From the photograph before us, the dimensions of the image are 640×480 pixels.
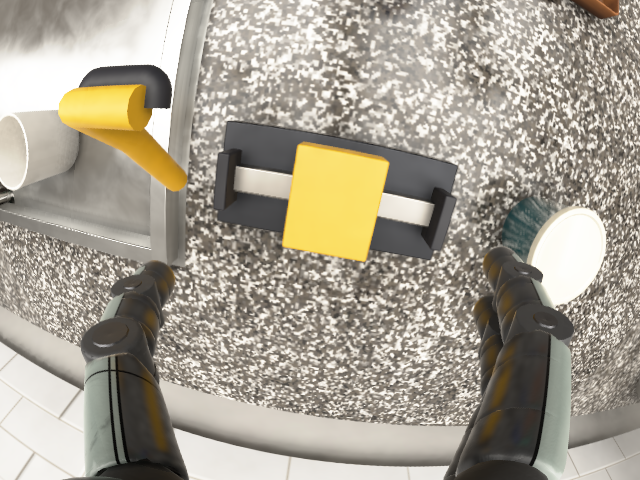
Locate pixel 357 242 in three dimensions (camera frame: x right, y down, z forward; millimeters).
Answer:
(30, 2, 252)

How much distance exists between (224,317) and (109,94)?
0.330 m

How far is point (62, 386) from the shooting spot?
450mm

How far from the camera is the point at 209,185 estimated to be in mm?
325

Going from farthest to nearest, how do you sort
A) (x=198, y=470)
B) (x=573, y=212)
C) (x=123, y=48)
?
(x=198, y=470) > (x=123, y=48) > (x=573, y=212)

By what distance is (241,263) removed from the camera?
0.357 m

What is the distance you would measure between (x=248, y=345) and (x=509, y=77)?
45.2 centimetres

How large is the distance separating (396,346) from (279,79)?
34.4 centimetres

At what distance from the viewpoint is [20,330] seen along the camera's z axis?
1.877ft

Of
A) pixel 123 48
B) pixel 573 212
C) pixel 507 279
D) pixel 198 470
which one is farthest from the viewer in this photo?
pixel 198 470

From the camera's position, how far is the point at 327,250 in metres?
0.256

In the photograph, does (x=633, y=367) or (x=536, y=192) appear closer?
(x=536, y=192)

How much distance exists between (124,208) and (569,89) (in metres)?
0.553

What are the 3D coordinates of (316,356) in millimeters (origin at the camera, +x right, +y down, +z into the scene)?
(-5, 154, 401)

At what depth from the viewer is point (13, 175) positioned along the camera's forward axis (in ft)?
0.840

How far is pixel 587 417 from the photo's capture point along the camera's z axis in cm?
61.9

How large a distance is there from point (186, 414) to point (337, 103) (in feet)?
2.082

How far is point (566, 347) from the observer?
5.6 centimetres

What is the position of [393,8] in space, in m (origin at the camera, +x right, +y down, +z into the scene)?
(0.072, -0.227, 0.248)

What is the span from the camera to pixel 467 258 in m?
0.339

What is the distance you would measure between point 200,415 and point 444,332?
1.680ft

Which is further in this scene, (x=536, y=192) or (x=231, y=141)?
(x=536, y=192)

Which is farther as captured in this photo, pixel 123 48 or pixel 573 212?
pixel 123 48
